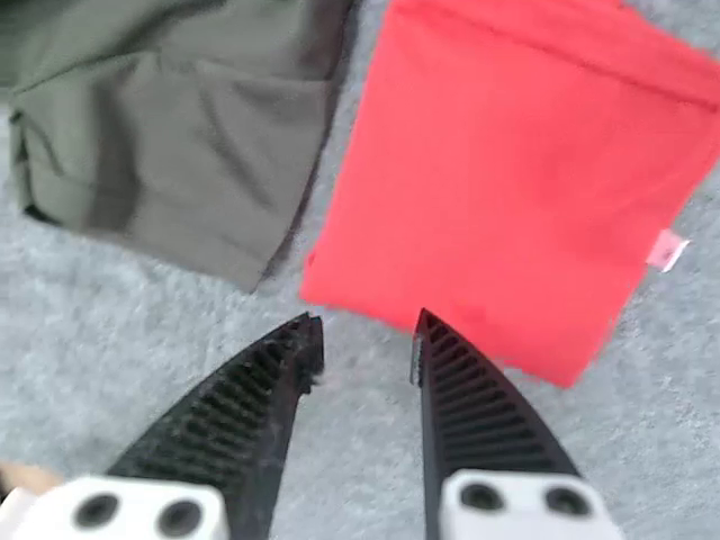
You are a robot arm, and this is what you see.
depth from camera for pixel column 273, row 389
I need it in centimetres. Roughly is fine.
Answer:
11 cm
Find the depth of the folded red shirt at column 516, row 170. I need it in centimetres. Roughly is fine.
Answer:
22 cm
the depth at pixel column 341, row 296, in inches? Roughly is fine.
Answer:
9 in
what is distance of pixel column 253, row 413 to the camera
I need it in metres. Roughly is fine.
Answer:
0.10 m
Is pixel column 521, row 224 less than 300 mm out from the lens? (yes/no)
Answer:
yes
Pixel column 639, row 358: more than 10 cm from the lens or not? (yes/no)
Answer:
yes
